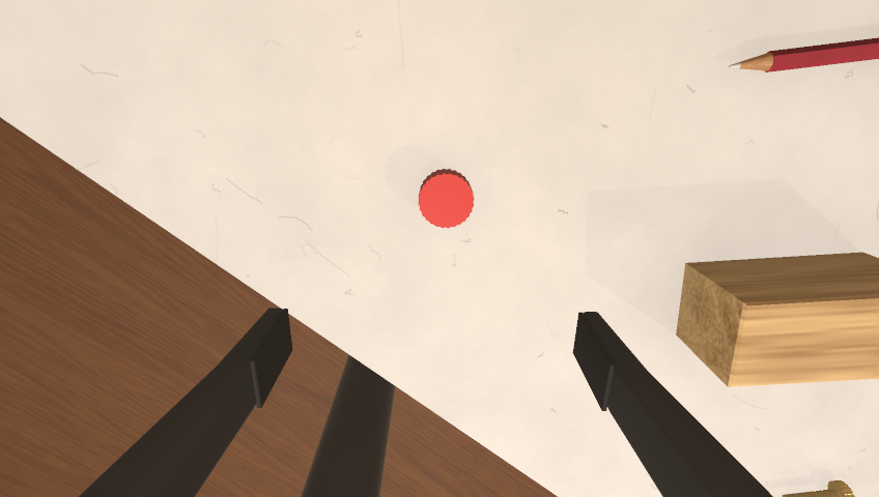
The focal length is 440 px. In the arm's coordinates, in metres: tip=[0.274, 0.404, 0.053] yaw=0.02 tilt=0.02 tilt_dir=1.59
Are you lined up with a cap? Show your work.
Cap: at (446, 198)
Spot straight below the gripper: (435, 212)
Offset right in the image ≈ 0.005 m
Offset up in the image ≈ 0.007 m
Image right, in the arm's axes = (cos(yaw), sin(yaw)) = (cos(0.02), sin(0.02)) = (1.000, 0.020)
Image up, in the arm's axes = (-sin(yaw), cos(yaw)) = (-0.020, 1.000)
Move = offset right × image right + offset up × image up = 0.005 × (1.000, 0.020) + 0.007 × (-0.020, 1.000) = (0.005, 0.007) m
Target = tip + move = (0.274, 0.404) + (0.005, 0.007) = (0.279, 0.411) m
Length of the move = √(0.005² + 0.007²) = 0.009 m
Lined up (within 0.02 m)? 0.009 < 0.02, so yes
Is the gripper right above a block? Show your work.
Block: at (784, 318)
Spot straight below the gripper: (435, 212)
Offset right in the image ≈ 0.154 m
Offset up in the image ≈ -0.037 m
Image right, in the arm's axes = (cos(yaw), sin(yaw)) = (cos(0.02), sin(0.02)) = (1.000, 0.020)
Image up, in the arm's axes = (-sin(yaw), cos(yaw)) = (-0.020, 1.000)
Move = offset right × image right + offset up × image up = 0.154 × (1.000, 0.020) + (-0.037) × (-0.020, 1.000) = (0.155, -0.034) m
Target = tip + move = (0.274, 0.404) + (0.155, -0.034) = (0.429, 0.370) m
Length of the move = √(0.155² + (-0.034)²) = 0.159 m
Lined up (within 0.02 m)? 0.159 ≥ 0.02, so no
